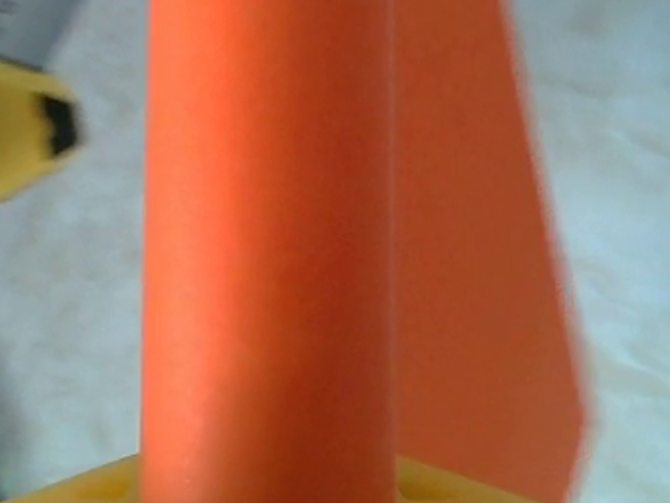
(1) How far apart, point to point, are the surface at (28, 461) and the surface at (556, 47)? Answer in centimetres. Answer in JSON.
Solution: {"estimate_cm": 41.7}
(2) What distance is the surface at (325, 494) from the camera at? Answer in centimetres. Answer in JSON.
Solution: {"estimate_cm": 5.4}
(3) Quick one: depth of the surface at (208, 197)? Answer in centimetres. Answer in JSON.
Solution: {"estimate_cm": 5.3}
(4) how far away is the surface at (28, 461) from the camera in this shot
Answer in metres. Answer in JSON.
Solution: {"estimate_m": 0.507}
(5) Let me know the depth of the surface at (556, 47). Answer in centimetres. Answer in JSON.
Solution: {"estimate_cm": 33.1}
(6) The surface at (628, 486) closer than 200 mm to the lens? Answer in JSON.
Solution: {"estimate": false}
